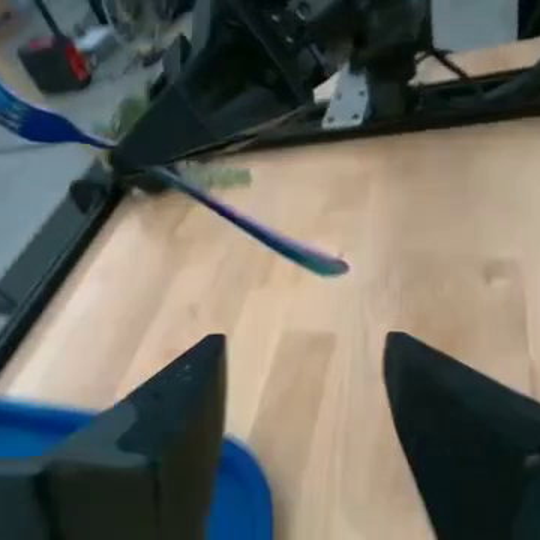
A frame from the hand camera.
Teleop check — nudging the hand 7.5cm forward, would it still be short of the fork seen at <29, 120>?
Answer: yes
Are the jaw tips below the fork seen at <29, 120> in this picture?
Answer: yes
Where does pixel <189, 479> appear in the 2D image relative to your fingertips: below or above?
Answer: below
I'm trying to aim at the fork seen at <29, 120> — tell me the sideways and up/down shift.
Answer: 10.0cm left, 4.8cm up
